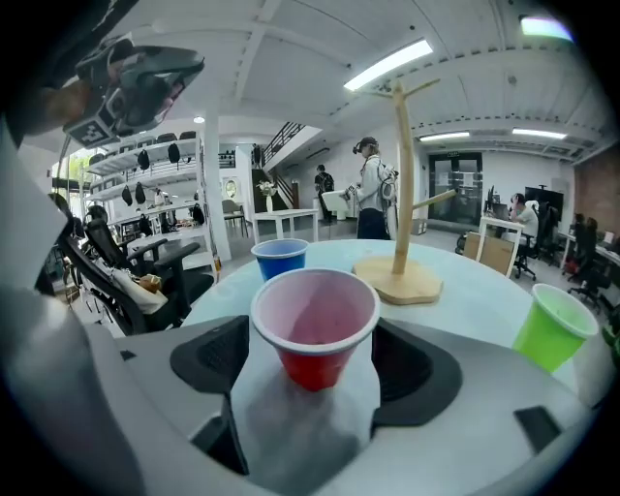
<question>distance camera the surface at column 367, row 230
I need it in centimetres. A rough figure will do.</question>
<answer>160 cm</answer>
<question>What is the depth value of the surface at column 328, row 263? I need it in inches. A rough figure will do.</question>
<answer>13 in</answer>
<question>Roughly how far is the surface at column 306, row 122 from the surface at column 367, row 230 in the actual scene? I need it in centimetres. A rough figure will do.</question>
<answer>288 cm</answer>
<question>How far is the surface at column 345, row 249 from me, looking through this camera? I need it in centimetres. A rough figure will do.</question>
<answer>42 cm</answer>
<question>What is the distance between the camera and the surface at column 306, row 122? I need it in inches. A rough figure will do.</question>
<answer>106 in</answer>
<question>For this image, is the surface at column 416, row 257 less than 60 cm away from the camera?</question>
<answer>yes</answer>
